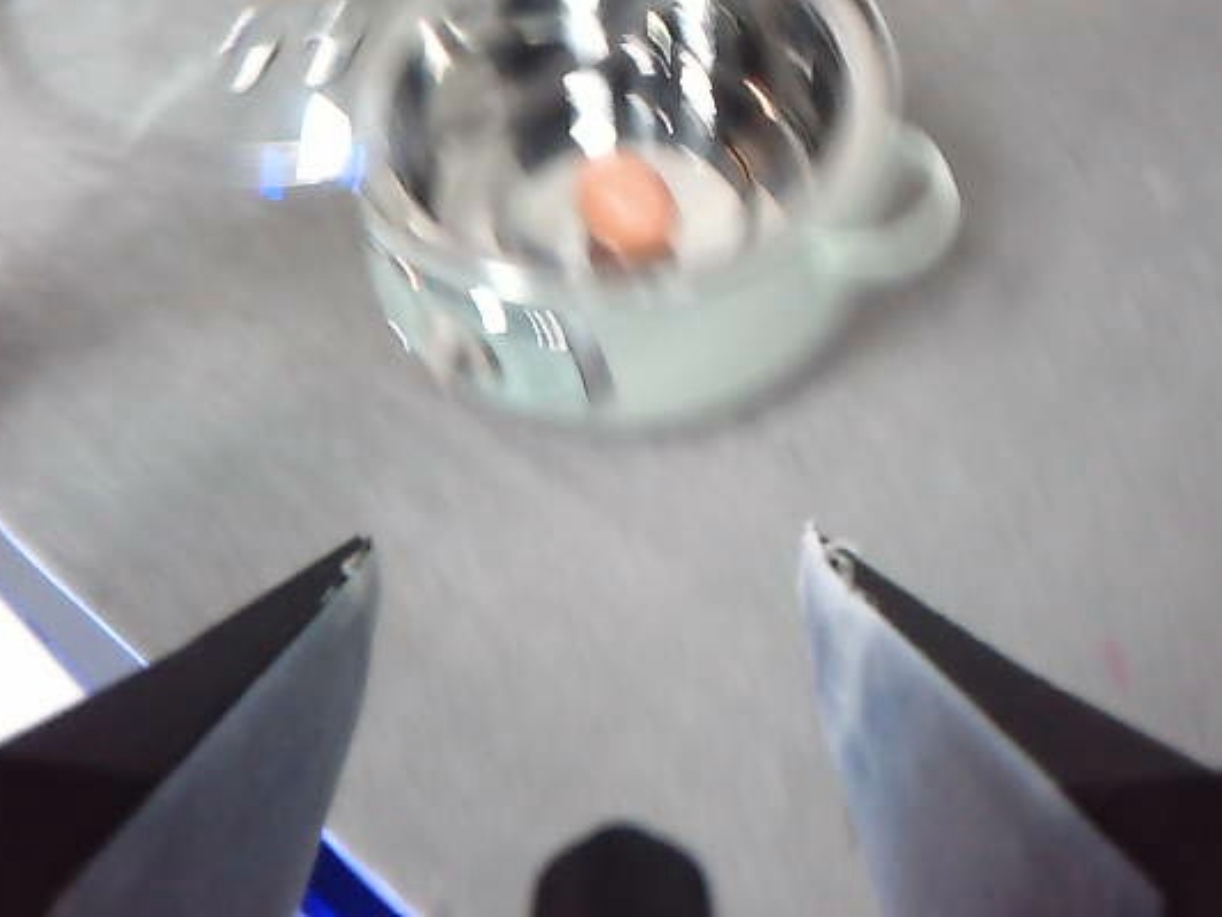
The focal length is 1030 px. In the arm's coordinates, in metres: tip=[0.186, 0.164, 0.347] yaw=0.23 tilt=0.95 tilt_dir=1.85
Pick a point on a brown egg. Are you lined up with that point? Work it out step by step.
Brown egg: at (628, 210)
Spot straight below the gripper: (648, 906)
Error right in the picture ~ -0.007 m
Error up in the picture ~ 0.282 m
Picture right, in the arm's axes = (cos(yaw), sin(yaw)) = (cos(0.23), sin(0.23)) = (0.974, 0.228)
Picture up, in the arm's axes = (-sin(yaw), cos(yaw)) = (-0.228, 0.974)
Move = error right * picture right + error up * picture up = -0.007 * (0.974, 0.228) + 0.282 * (-0.228, 0.974) = (-0.071, 0.273) m
New position = tip + move = (0.186, 0.164) + (-0.071, 0.273) = (0.115, 0.437) m
Distance to move = sqrt((-0.071)**2 + 0.273**2) = 0.282 m
Lined up (within 0.02 m)? 0.282 >= 0.02, so no
